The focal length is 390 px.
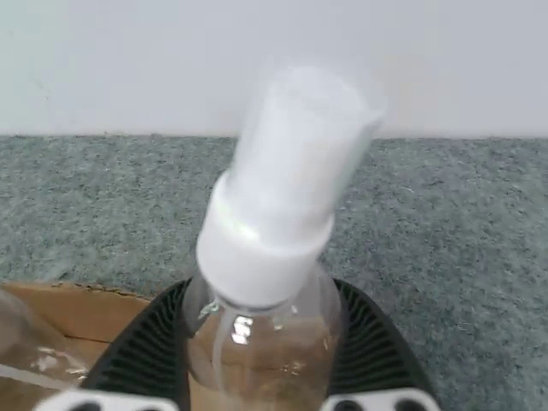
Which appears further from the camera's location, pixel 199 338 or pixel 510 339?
pixel 510 339

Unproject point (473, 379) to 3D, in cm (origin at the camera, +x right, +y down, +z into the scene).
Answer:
(8.7, 7.9, 17.6)

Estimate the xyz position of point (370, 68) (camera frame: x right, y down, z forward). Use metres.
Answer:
(0.055, -0.086, 0.243)

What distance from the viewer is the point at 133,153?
28.1 cm

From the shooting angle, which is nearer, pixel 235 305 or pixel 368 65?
pixel 235 305

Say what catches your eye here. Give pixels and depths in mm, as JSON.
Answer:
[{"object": "capped bottle", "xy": [274, 258], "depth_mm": 78}]

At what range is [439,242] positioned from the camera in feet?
0.718

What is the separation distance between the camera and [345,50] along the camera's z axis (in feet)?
0.766

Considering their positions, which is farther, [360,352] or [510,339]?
[510,339]

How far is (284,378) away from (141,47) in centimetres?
21.5

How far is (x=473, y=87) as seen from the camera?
0.251 m

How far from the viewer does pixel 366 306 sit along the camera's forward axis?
0.108m

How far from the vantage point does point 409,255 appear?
0.215 m

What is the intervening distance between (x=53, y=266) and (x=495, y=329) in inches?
9.53

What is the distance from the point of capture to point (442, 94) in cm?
25.6

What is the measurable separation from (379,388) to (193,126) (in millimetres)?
241

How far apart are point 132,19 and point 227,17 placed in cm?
5.5

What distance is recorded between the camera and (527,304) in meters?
0.196
